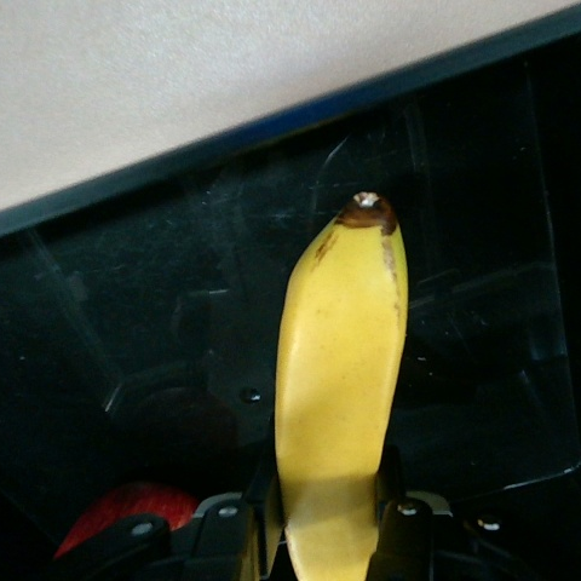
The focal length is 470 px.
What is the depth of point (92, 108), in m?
0.16
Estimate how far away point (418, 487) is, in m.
0.26
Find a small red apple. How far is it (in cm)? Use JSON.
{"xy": [130, 499], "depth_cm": 22.4}
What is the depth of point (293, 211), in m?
0.18
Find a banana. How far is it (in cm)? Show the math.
Position in the image: (345, 315)
Edge pixels: (276, 380), (392, 393)
Apparent span = √((392 − 276)² + (393 − 380)²) = 117 px
Physical span ≈ 3.2 cm
Distance from the camera = focal length × physical span ÷ apparent span = 470 × 3.2 ÷ 117 = 12.9 cm
